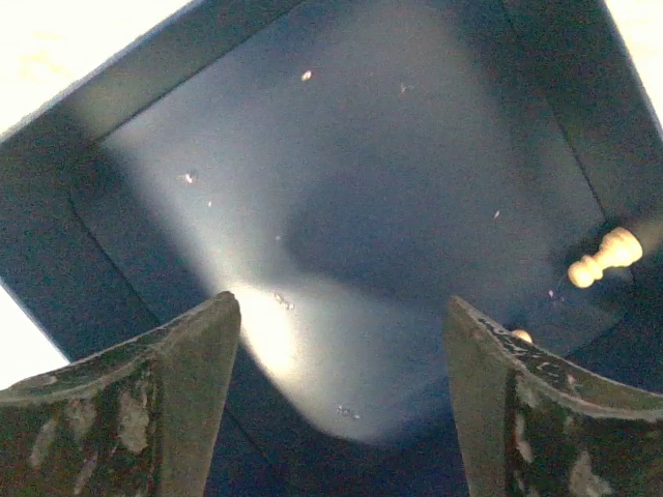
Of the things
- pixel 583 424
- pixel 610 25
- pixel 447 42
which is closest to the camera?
pixel 583 424

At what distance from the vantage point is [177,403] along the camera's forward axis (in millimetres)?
105

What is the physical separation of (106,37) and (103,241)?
0.259 ft

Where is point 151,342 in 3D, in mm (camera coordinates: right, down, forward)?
(-40, 21, 103)

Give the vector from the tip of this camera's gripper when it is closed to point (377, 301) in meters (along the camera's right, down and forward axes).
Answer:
(0.017, 0.004, 0.041)

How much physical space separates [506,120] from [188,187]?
130mm

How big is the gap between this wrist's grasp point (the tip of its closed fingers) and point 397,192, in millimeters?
58

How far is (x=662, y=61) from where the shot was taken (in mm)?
170

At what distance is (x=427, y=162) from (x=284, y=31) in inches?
2.91

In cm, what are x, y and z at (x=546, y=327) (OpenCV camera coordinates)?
(9.5, 3.5, 19.1)

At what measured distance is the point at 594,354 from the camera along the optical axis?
0.598 feet

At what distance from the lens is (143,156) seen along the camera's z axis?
181 millimetres

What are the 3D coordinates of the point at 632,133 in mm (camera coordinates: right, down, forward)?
(93, -36, 132)

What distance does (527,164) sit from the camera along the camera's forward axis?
0.583ft

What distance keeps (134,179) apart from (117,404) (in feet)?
0.406

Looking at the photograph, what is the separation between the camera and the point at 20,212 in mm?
151

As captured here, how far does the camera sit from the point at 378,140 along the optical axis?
0.581 feet

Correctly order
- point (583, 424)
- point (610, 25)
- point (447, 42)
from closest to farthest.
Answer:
1. point (583, 424)
2. point (610, 25)
3. point (447, 42)

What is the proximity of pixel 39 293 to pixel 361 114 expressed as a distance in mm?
126

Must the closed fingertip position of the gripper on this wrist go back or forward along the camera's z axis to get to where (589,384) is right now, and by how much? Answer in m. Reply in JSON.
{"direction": "back", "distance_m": 0.074}

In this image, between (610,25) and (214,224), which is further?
(214,224)

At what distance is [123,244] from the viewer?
0.188 metres

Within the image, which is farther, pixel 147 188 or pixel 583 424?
pixel 147 188

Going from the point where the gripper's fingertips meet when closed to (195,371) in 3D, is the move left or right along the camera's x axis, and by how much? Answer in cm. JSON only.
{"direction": "left", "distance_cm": 3.7}

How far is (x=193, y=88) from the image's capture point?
6.90 inches

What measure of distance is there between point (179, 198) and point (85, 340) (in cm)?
6.5

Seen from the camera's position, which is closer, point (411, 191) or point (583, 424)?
point (583, 424)
